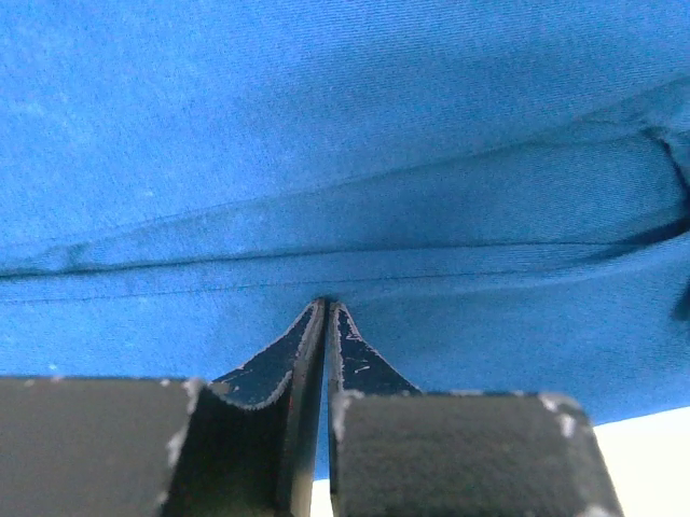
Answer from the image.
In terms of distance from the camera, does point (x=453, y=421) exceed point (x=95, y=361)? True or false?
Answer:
False
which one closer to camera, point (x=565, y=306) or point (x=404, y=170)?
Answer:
point (x=404, y=170)
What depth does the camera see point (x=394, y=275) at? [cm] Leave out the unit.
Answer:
14.6
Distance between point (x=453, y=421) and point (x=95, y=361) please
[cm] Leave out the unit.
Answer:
15.3
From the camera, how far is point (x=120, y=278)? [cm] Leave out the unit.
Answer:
13.9
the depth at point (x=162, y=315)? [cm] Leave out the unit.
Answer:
14.4
